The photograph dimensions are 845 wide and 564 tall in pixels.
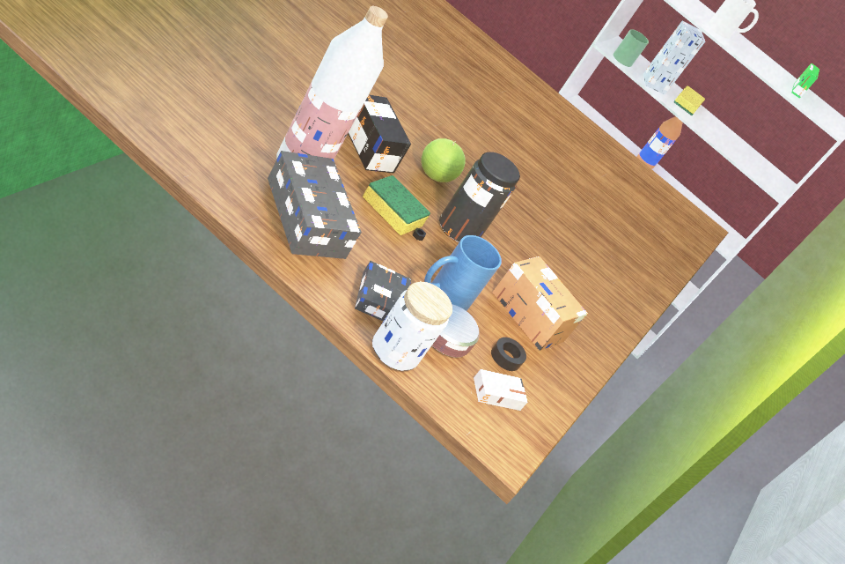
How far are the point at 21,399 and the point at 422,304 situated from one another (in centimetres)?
114.1

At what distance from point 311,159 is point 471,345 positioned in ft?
1.283

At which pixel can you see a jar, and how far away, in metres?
(412, 326), 1.393 metres

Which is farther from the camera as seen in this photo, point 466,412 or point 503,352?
point 503,352

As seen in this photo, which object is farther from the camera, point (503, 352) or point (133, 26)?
point (133, 26)

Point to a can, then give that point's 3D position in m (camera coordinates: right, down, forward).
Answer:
(458, 334), at (0.054, 0.079, 1.517)

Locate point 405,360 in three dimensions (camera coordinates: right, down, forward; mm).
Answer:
(-24, 112, 1436)

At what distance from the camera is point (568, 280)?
1.817 meters

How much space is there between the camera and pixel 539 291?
1618 mm

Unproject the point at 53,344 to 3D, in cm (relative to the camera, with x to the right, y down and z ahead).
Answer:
(-82.8, 13.9, 225.6)

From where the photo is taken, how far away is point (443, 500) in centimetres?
246.9

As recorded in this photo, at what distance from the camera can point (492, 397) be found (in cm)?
148.5

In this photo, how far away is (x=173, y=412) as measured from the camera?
2.280 meters

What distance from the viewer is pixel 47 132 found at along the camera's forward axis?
244.0cm

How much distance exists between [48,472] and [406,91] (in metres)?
1.056

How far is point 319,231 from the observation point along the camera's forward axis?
1.502m

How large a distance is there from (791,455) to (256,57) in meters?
2.306

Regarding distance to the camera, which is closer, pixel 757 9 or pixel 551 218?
pixel 551 218

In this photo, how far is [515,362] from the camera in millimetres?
1560
